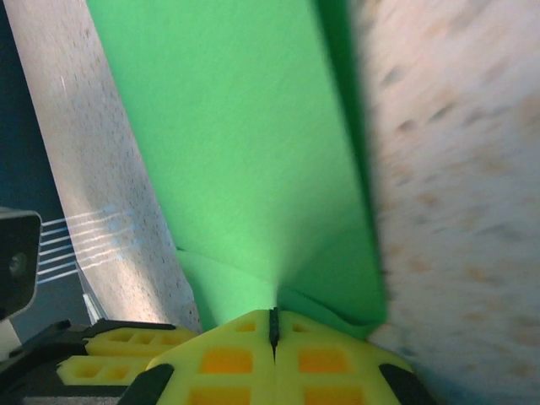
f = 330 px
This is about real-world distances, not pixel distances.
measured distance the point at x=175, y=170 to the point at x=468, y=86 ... 99 mm
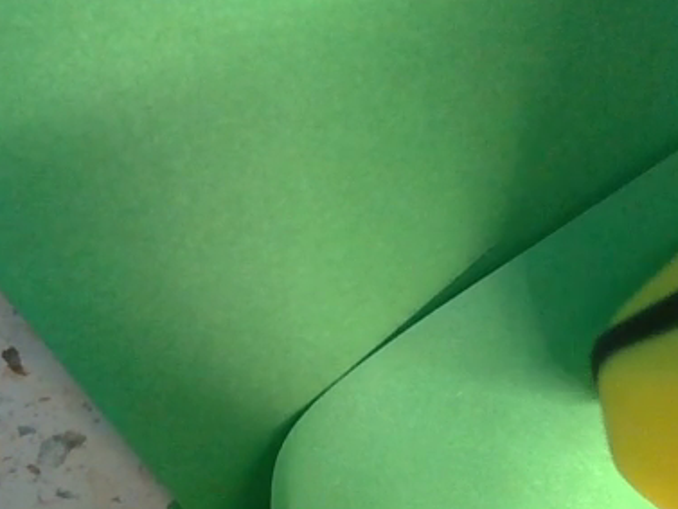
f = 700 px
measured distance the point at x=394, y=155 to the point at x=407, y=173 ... 3 mm
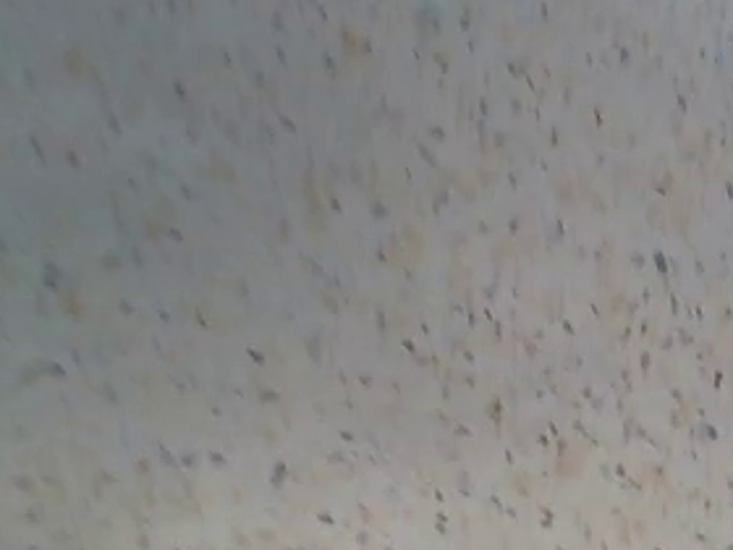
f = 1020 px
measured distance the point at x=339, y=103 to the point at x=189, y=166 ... 33 mm
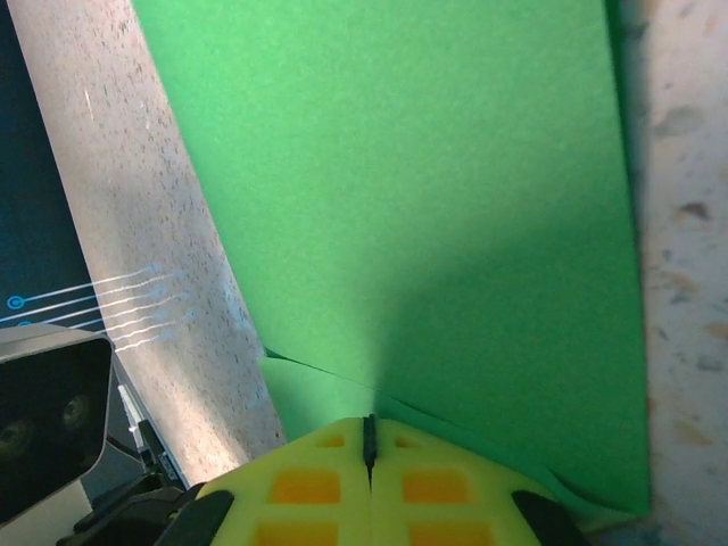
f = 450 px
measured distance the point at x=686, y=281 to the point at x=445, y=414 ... 45 mm
